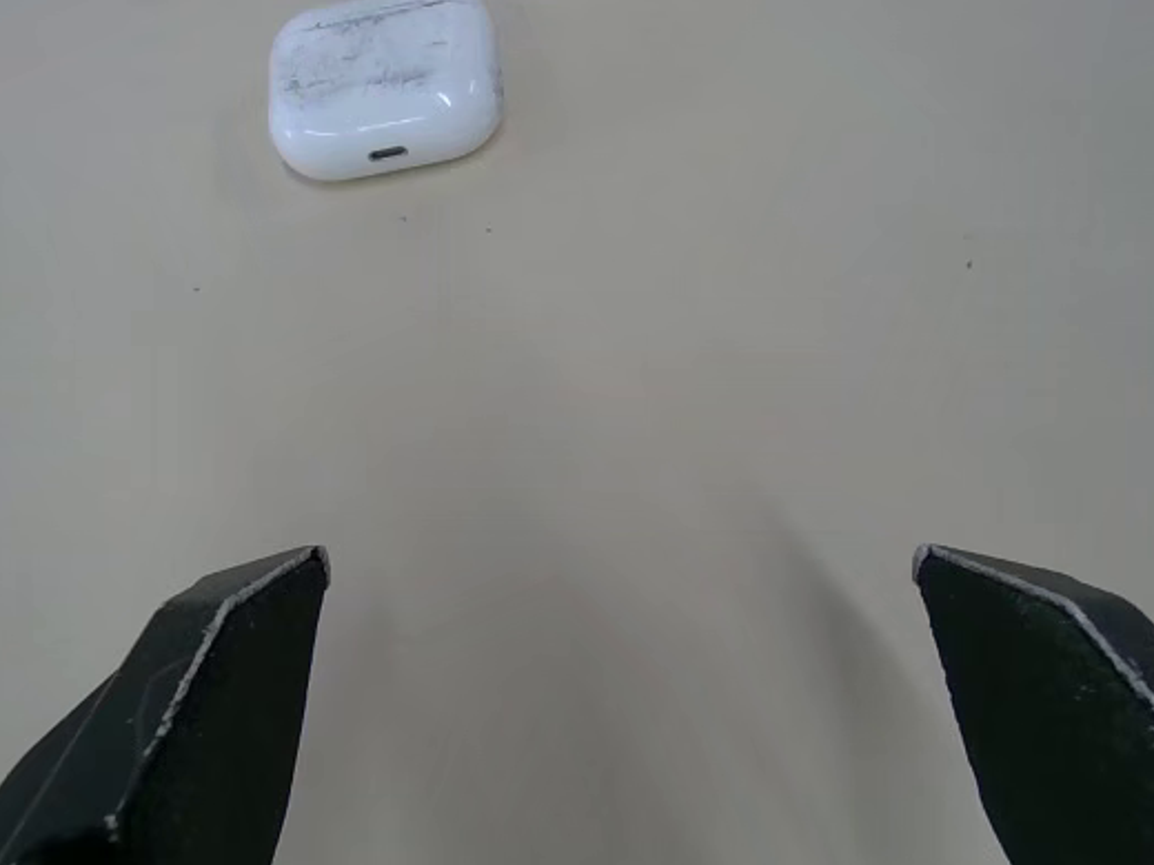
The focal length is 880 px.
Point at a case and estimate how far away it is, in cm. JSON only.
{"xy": [387, 85], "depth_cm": 18.0}
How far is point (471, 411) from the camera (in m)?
0.16
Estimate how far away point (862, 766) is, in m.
0.12
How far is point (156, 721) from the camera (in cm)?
6.3
